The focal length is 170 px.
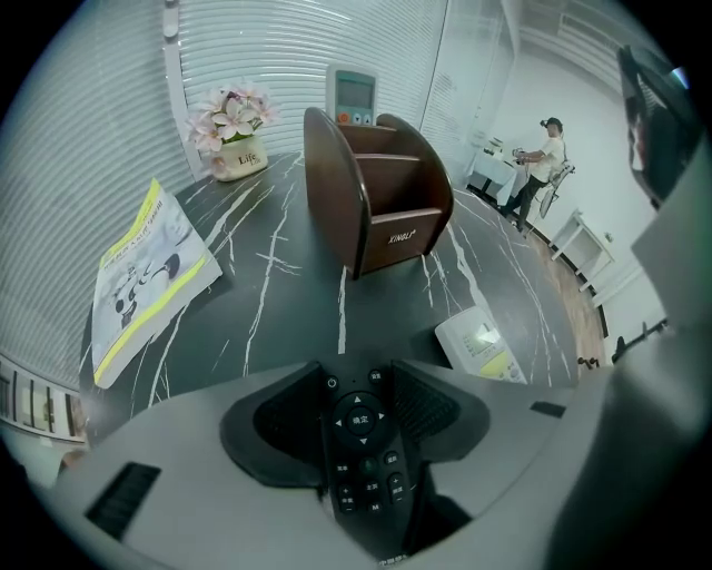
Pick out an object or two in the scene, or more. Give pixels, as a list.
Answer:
- black remote control [362,445]

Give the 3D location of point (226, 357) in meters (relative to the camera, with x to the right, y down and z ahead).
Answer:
(-0.098, 0.058, 0.104)

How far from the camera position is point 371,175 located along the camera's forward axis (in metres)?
0.130

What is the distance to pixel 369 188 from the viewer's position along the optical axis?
141 millimetres

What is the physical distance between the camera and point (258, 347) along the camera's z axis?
0.369 ft

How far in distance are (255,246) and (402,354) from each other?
7.19 inches

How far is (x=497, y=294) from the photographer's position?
0.541 ft

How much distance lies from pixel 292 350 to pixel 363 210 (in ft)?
0.368

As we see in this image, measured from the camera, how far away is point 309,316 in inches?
5.20

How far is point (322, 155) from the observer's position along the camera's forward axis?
0.436 ft

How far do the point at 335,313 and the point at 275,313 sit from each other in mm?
50

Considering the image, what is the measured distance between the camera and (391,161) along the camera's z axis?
12.6cm

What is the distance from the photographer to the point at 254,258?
0.160m

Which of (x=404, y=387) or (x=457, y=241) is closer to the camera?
(x=404, y=387)

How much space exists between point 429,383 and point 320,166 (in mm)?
188

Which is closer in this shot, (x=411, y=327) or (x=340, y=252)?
(x=411, y=327)

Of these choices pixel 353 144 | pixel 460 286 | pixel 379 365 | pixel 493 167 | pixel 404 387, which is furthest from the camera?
pixel 493 167

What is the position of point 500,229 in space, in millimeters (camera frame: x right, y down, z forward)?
(284, -103, 260)
